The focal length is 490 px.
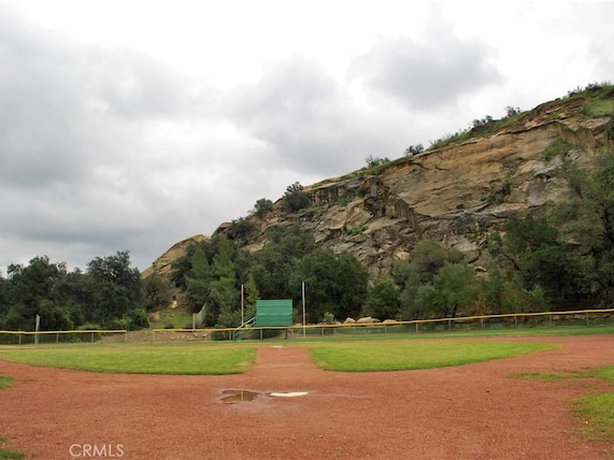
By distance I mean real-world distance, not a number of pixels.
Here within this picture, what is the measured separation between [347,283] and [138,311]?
112ft

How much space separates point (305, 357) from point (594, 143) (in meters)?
61.0

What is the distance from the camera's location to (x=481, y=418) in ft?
29.8

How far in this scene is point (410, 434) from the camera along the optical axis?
8103 millimetres

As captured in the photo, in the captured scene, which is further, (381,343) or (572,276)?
(572,276)

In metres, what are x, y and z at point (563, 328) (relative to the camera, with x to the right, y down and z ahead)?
(20.00, 7.66, 37.86)

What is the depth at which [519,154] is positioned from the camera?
7531 cm

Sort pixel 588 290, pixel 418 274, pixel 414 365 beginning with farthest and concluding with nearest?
1. pixel 418 274
2. pixel 588 290
3. pixel 414 365

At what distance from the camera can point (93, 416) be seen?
9780 millimetres

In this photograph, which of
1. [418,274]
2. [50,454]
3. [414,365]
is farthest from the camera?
[418,274]

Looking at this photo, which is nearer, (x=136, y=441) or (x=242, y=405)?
(x=136, y=441)

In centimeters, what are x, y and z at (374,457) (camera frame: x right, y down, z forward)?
(97, 325, 693)

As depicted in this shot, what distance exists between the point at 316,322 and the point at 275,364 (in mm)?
47277

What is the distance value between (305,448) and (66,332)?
1650 inches

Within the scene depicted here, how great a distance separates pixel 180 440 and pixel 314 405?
3.71m

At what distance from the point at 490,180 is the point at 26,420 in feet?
251

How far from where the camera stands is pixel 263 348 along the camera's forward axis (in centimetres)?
3136

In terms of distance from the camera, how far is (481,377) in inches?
570

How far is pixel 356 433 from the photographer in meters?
8.18

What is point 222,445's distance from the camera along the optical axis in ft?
24.8

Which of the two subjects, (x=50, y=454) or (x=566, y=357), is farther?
(x=566, y=357)

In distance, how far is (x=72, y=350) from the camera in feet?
103

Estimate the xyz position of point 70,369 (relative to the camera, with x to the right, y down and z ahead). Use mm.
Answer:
(-9702, 5713, 19836)
